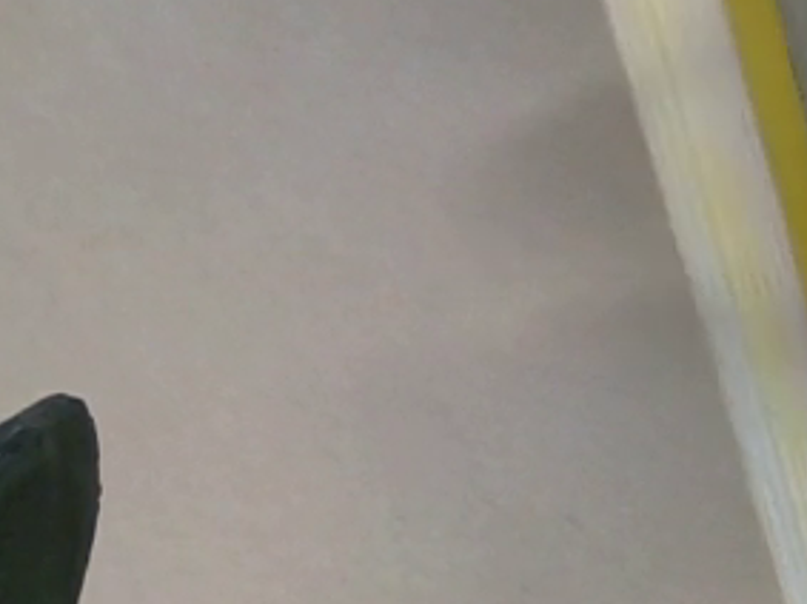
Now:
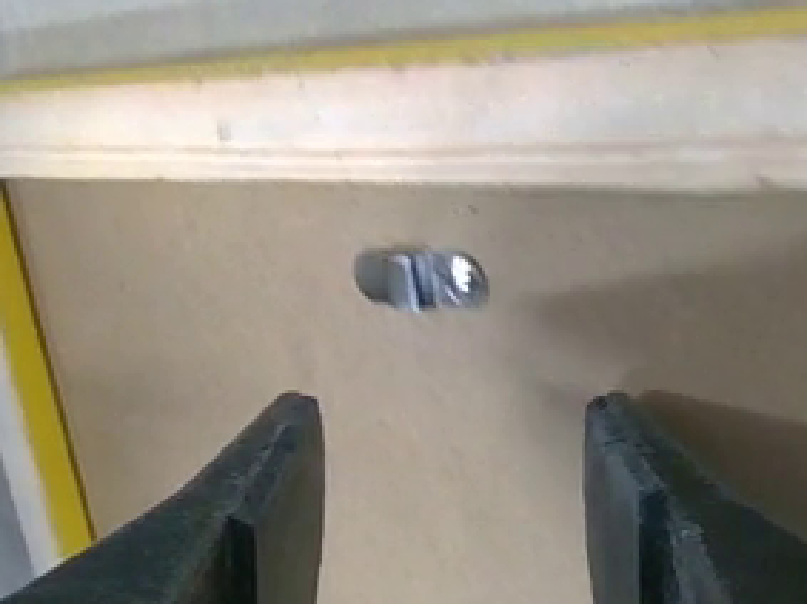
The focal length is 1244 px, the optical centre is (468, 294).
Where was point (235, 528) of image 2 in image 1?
on the gripper
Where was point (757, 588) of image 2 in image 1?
on the gripper
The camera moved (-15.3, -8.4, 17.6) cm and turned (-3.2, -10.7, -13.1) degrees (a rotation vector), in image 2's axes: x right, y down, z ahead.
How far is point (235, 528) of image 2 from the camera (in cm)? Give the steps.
Match in image 1: it moves with the camera, so can't triangulate
Estimated depth ≈ 9.9 cm
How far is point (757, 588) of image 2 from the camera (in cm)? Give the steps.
Match in image 1: it moves with the camera, so can't triangulate
Estimated depth ≈ 8.7 cm
